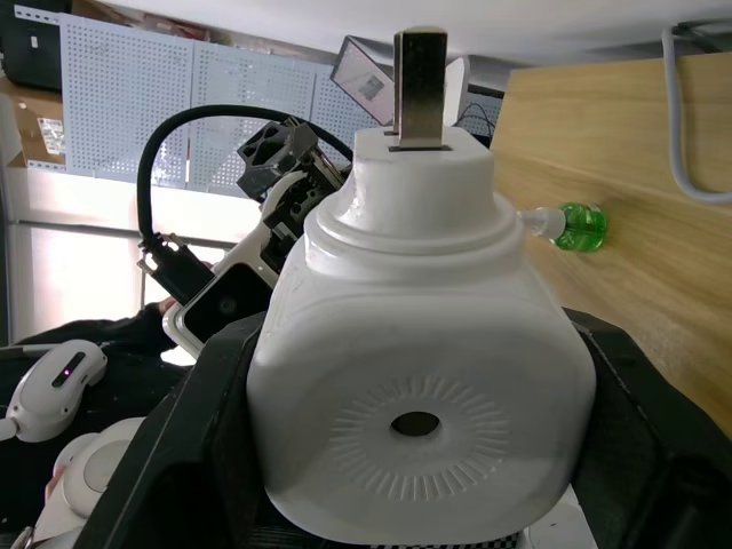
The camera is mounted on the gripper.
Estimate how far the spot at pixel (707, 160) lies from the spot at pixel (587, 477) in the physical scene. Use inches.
Approximately 14.9 inches.
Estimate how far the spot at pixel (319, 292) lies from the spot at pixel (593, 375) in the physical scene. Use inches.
Approximately 1.8 inches.
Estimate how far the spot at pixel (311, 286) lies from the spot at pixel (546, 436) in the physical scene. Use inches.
Approximately 1.8 inches.
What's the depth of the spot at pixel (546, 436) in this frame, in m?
Approximately 0.072 metres.
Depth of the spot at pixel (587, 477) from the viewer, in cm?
Approximately 7.6 centimetres.
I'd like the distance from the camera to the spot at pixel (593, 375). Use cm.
Approximately 7.0 centimetres.
